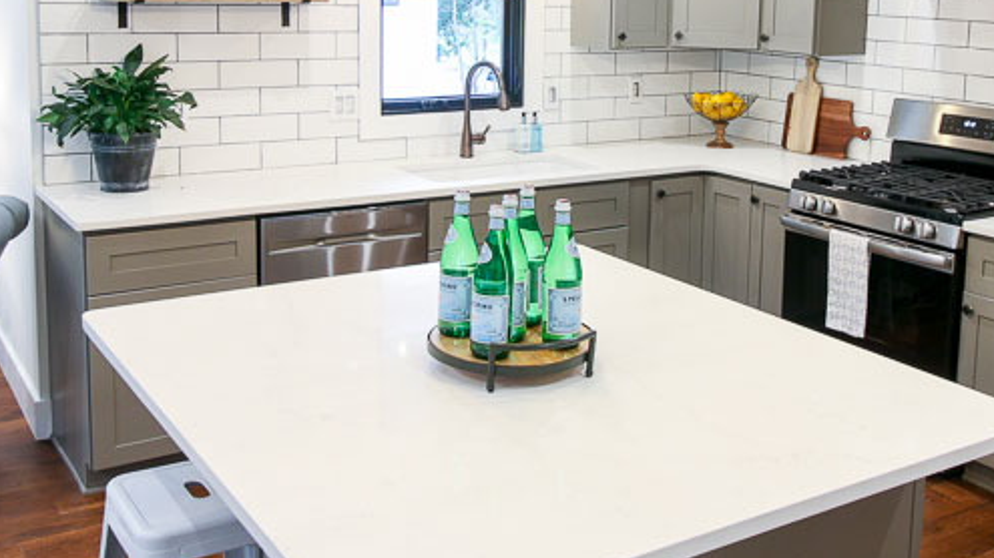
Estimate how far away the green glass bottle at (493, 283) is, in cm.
220.7
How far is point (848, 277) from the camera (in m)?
4.12
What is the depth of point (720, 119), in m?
5.29
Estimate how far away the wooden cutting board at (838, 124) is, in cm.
502.0
